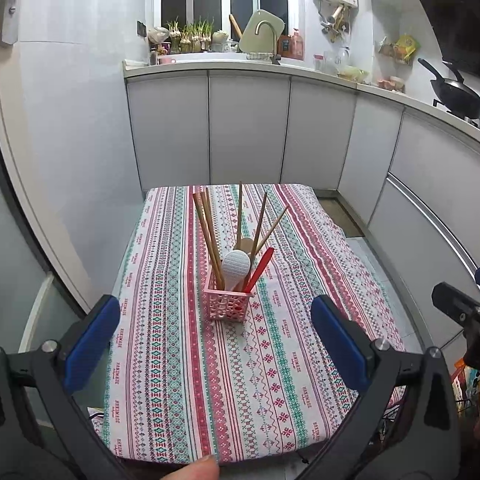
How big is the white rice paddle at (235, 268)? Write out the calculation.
Real size ~ 5.9 cm
Edges: (235, 249), (235, 285)
Size in the image = 285 - 249 = 36 px
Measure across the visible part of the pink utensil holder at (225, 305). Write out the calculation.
Real size ~ 8.0 cm
Edges: (203, 290), (247, 306)
Size in the image = sqrt((247 - 203)**2 + (306 - 290)**2) = 47 px
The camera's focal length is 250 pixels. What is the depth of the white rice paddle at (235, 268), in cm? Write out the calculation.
Depth = focal length * real size / size in the image = 250 * 5.9 / 36 = 41.0 cm
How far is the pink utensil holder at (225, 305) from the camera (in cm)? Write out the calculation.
Depth = focal length * real size / size in the image = 250 * 8.0 / 47 = 42.6 cm
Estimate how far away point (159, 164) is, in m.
1.142
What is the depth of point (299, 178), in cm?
129.8
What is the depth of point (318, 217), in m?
0.781
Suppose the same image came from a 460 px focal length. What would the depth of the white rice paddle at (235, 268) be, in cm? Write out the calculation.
Depth = focal length * real size / size in the image = 460 * 5.9 / 36 = 75.4 cm
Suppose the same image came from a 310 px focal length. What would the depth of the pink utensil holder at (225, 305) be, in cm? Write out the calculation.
Depth = focal length * real size / size in the image = 310 * 8.0 / 47 = 52.8 cm
